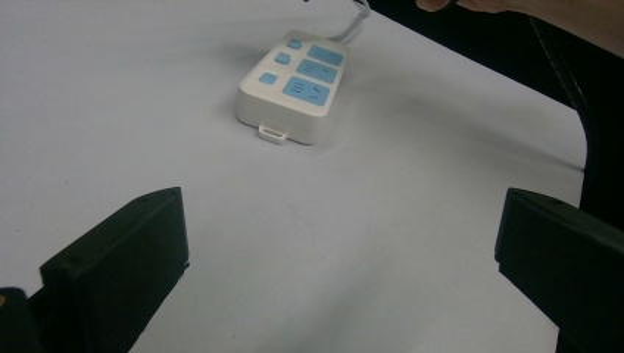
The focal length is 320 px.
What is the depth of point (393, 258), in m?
0.198
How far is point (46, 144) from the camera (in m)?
0.191
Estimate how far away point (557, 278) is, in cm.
7.4
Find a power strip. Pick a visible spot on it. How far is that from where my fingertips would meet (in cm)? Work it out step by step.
Where the fingertips would meet: pixel (339, 197), depth ≈ 11.4 cm
Power strip: pixel (287, 90), depth ≈ 25.2 cm
Ahead = object depth - fingertip depth = 25.2 - 11.4 = 13.8 cm
Right of the fingertips ≈ -2.9 cm
Down from the fingertips ≈ -7.5 cm
Total distance = √(ahead² + right² + down²) = √(13.8² + (-2.9)² + (-7.5)²) = 16.0 cm
